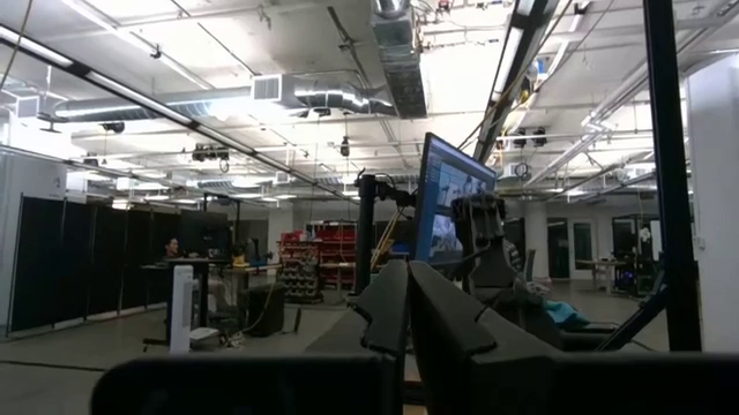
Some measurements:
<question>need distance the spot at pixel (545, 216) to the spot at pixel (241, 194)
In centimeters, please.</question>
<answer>394.0 cm</answer>
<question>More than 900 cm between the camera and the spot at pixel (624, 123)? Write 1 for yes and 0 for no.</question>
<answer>0</answer>
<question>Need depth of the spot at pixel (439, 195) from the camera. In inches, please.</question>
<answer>41.8 in</answer>
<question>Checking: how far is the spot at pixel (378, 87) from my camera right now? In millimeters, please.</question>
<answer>3663 mm</answer>
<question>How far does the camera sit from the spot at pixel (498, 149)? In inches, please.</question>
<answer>188.4 in</answer>
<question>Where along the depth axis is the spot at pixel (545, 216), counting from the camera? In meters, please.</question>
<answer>4.667 m</answer>
